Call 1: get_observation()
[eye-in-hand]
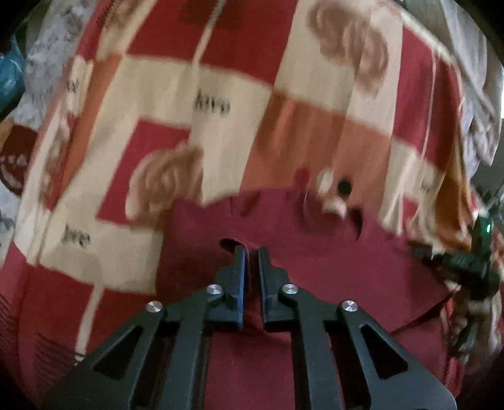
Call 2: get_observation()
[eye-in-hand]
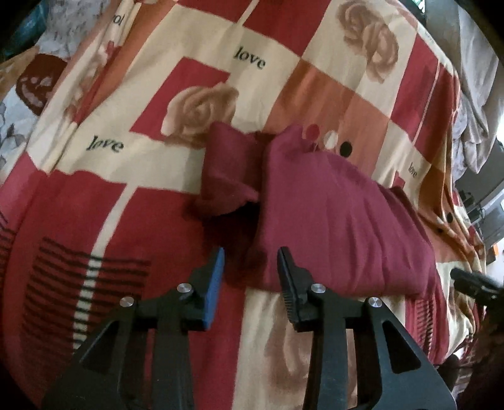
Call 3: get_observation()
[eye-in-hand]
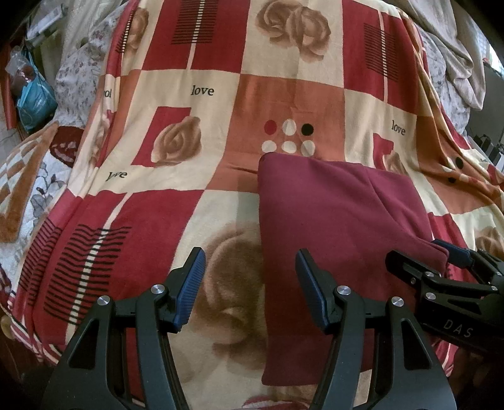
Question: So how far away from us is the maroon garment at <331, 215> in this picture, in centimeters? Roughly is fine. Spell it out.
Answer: Seventeen centimetres

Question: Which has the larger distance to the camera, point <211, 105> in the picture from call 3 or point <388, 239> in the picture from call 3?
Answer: Point <211, 105> in the picture from call 3

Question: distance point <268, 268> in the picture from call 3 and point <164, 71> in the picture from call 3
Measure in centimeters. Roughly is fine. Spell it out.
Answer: Forty-seven centimetres

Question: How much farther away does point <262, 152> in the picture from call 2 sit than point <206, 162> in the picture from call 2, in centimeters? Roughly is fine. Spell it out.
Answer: Four centimetres

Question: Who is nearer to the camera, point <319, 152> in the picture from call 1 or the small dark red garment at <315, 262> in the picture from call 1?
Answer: The small dark red garment at <315, 262> in the picture from call 1

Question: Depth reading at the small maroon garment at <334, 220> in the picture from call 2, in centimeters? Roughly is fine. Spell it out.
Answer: Nineteen centimetres

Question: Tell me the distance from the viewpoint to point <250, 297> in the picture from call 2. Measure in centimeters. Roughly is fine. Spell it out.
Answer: Fourteen centimetres

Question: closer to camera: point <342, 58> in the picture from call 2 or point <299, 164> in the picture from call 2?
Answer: Point <299, 164> in the picture from call 2

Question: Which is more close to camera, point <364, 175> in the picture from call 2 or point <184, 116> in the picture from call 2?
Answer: Point <184, 116> in the picture from call 2

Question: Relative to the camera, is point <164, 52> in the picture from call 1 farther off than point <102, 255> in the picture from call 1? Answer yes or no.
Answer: Yes

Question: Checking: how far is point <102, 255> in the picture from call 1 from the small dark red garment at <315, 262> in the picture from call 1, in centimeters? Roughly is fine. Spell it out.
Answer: Twenty-three centimetres

